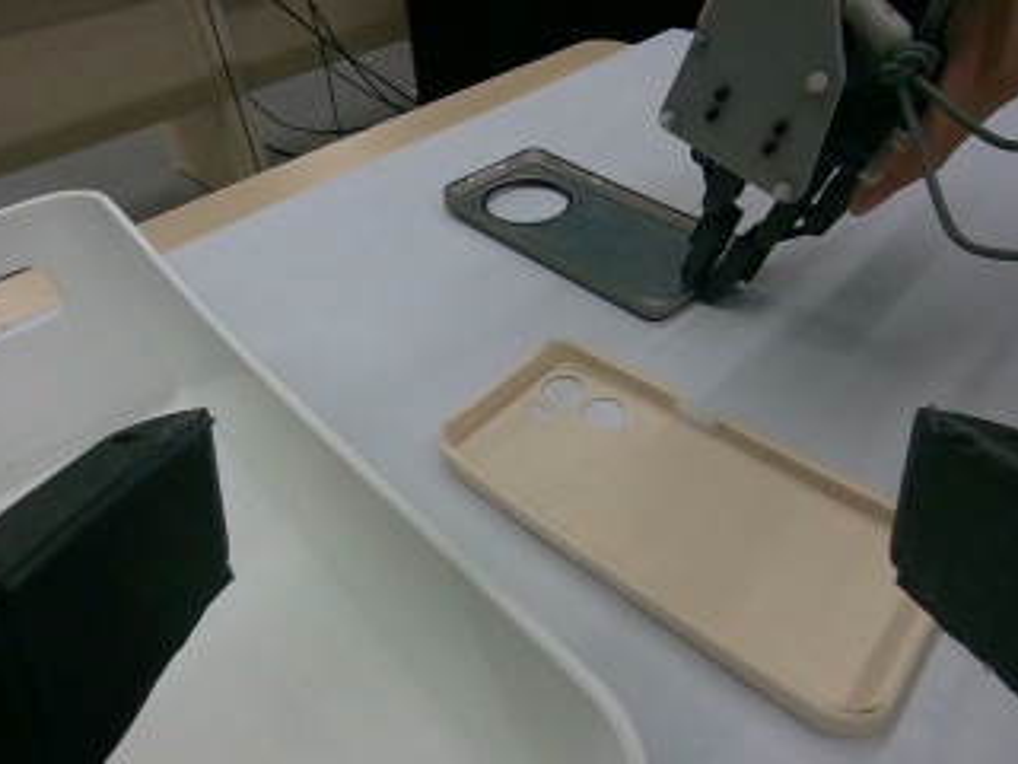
Let me know the length of the beige case.

Approximately 17.1cm.

I'm wondering how far the beige case seen at [730, 533] is from the long white bin seen at [364, 657].

I'd say 12.6cm.

